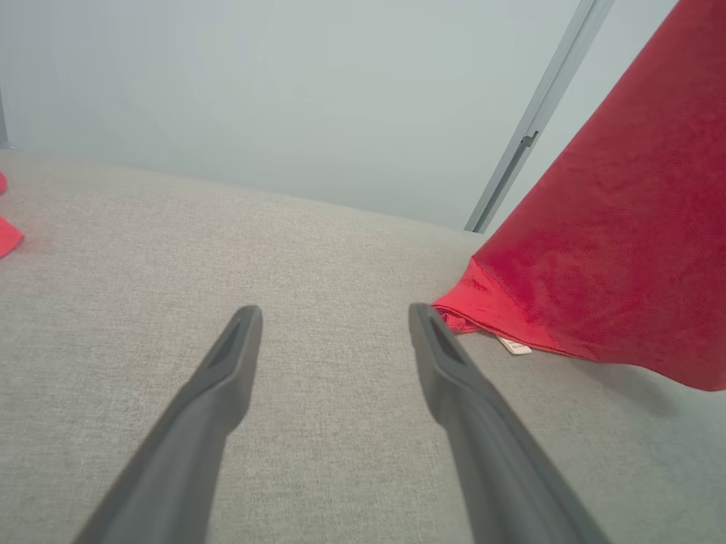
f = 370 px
the hanging garment @ <652, 226>/the spot at pixel <312, 108> closer to camera - The hanging garment @ <652, 226>.
the spot at pixel <153, 280> distance from lens - 9.8 inches.
real distance the spot at pixel <312, 108> to the hanging garment @ <652, 226> - 21.6 inches.
the spot at pixel <243, 347> camera depth - 3.4 inches.
more distant: the spot at pixel <573, 244> or the spot at pixel <425, 467> - The spot at pixel <573, 244>.
Euclidean distance the spot at pixel <423, 177> to the spot at pixel <573, 244> - 21.0 inches.
